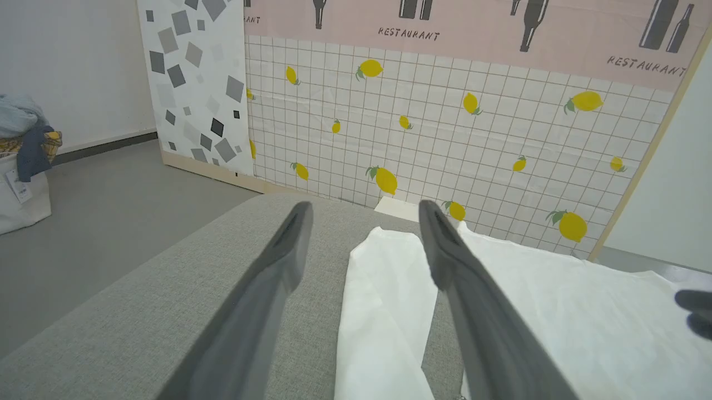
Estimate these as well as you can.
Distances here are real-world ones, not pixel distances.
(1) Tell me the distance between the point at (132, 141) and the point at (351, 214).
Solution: 1786mm
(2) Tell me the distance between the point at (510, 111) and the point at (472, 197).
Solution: 286mm
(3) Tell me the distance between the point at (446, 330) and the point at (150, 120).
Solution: 2004mm
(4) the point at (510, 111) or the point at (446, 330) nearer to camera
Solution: the point at (446, 330)
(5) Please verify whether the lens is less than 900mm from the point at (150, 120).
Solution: nope
